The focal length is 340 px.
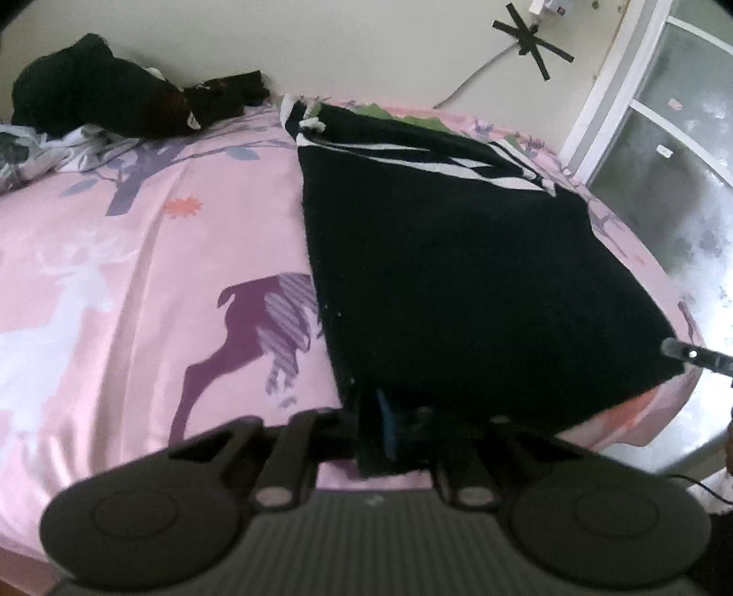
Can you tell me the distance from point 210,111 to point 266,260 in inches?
11.74

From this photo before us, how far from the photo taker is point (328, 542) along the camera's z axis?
46 mm

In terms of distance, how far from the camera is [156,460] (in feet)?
0.202

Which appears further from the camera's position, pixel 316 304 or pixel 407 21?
pixel 407 21

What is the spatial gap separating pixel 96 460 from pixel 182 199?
0.665 ft

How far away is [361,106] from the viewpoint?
0.534 m

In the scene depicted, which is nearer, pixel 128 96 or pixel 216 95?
pixel 128 96

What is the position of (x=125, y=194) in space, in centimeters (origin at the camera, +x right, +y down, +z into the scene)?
(-21.1, -10.1, 22.1)

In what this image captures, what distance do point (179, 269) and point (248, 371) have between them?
0.086m

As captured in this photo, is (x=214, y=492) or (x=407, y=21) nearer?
(x=214, y=492)

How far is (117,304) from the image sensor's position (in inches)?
6.15

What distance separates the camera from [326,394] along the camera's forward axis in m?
0.159

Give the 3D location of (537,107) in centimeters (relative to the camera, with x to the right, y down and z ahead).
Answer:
(36.7, -46.4, 61.0)

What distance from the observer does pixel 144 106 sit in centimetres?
24.9

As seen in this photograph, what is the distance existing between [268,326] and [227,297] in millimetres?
32

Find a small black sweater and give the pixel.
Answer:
(458, 256)

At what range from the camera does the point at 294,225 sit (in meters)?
0.238

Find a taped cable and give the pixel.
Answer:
[526,39]

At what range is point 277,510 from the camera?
5.5cm

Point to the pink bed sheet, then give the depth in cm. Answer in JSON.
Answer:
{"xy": [137, 256], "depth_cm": 18.3}
